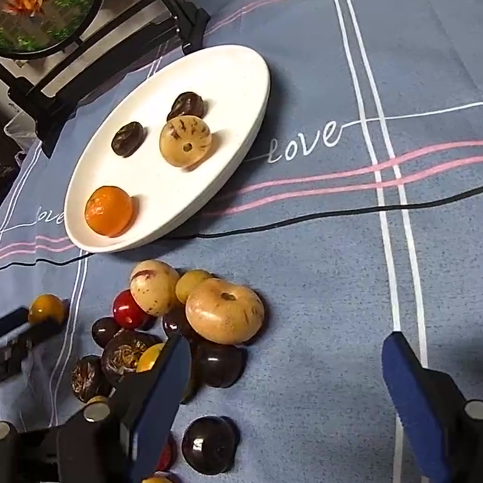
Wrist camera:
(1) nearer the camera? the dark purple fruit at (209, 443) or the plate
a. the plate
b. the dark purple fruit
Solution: b
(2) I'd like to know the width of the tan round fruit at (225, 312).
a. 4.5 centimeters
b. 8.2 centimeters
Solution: a
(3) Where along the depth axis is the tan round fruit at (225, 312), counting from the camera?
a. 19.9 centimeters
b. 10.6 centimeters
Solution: a
